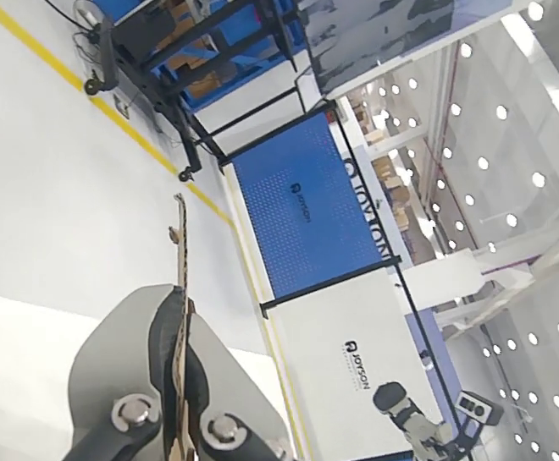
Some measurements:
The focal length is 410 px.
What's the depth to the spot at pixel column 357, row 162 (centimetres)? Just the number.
390.6
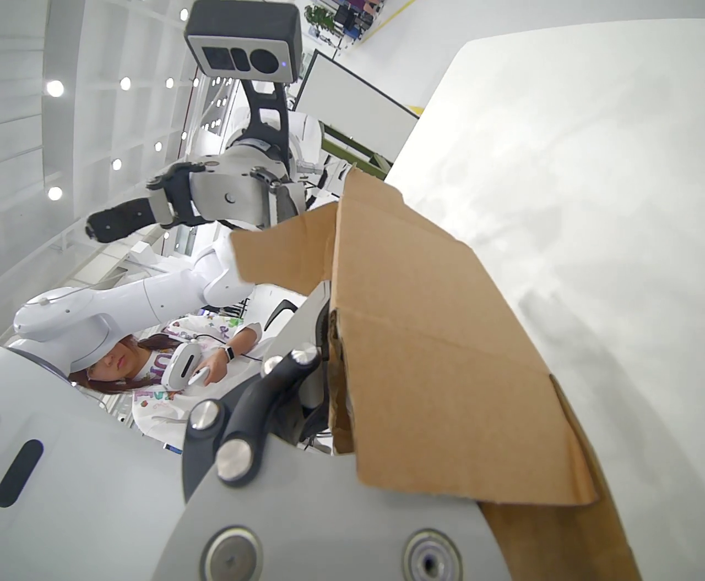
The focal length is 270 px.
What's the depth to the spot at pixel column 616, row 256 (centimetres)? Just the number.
17.3
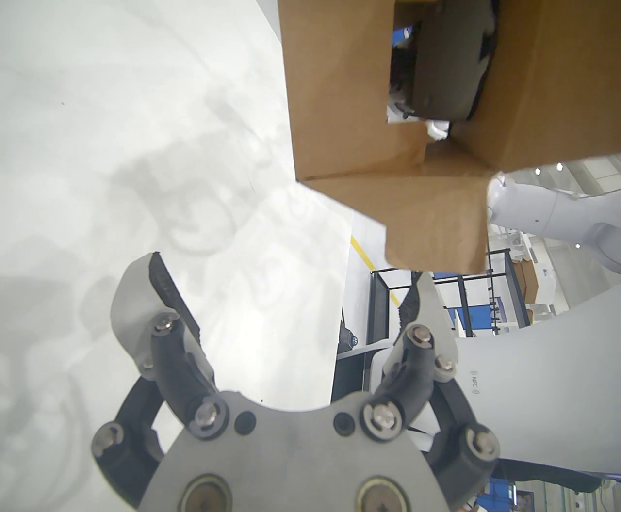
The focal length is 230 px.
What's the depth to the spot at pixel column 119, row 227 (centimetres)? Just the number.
17.5
